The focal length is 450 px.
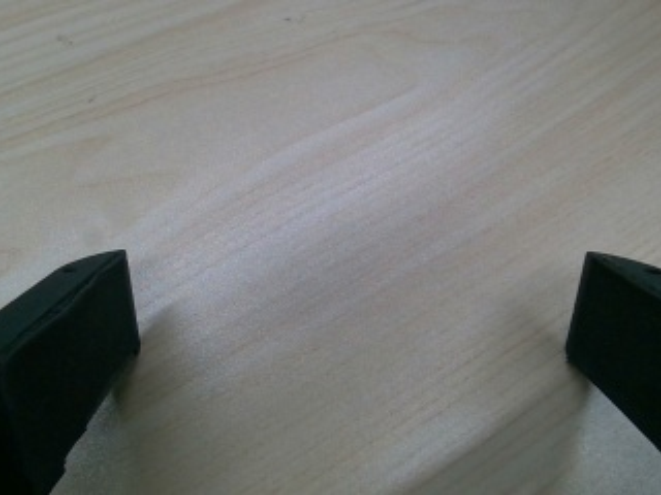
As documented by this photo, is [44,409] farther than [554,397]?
No

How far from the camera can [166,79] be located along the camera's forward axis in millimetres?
130

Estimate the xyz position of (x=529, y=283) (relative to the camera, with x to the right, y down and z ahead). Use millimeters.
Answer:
(47, 8, 106)

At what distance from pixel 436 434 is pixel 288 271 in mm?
47

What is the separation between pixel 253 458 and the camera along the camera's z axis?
0.09 meters

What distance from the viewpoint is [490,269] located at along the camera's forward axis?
0.353ft

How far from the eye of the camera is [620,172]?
12.1 cm

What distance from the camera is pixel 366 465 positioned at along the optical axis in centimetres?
8.9

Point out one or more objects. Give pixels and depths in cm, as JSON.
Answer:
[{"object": "tabletop", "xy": [341, 124], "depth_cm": 12.5}]

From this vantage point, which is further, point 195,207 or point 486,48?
point 486,48

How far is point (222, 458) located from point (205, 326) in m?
0.03

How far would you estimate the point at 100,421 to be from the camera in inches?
3.57

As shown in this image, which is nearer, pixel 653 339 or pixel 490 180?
pixel 653 339

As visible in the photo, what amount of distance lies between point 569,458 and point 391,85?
0.338 ft

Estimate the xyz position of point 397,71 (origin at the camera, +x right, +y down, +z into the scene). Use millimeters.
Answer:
(20, -53, 134)

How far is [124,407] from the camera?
0.09m

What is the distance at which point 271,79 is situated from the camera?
0.431ft

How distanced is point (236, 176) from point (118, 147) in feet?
0.11
